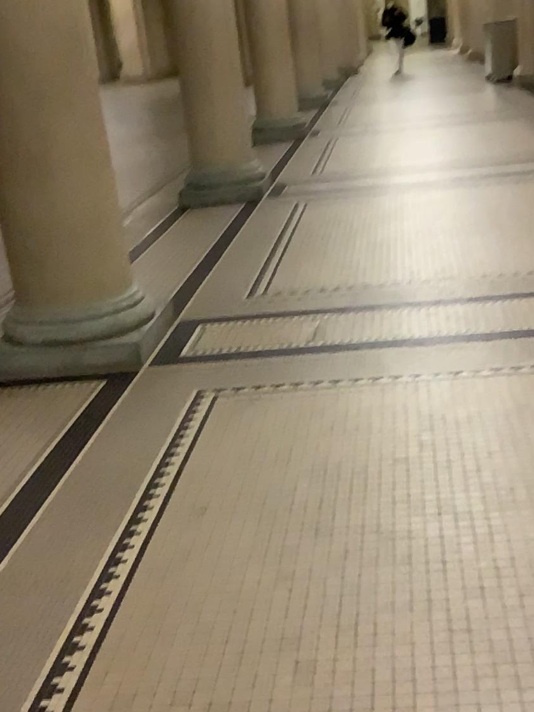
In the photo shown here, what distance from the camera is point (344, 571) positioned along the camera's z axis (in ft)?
8.76

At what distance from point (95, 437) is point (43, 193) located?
4.18 ft

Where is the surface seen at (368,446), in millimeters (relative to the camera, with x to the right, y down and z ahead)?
(340, 305, 3396)

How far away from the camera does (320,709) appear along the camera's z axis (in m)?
2.15

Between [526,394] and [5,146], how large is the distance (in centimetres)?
247

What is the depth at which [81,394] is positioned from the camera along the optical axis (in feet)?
14.0

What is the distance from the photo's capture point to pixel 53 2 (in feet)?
13.9

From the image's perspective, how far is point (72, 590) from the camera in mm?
2744

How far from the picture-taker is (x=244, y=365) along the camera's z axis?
4331 mm

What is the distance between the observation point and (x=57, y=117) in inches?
172

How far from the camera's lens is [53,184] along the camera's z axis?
4.45 m

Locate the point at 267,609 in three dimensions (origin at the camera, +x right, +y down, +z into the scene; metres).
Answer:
(0.00, 0.63, 2.54)

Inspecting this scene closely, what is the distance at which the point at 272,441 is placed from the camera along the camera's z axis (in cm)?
352

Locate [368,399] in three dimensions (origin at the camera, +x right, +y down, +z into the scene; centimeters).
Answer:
(38, 16, 381)
